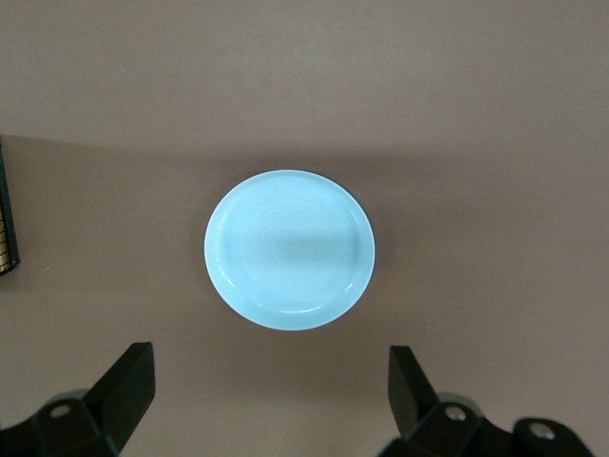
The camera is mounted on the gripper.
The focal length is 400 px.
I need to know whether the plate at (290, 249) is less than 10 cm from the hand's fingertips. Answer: No.
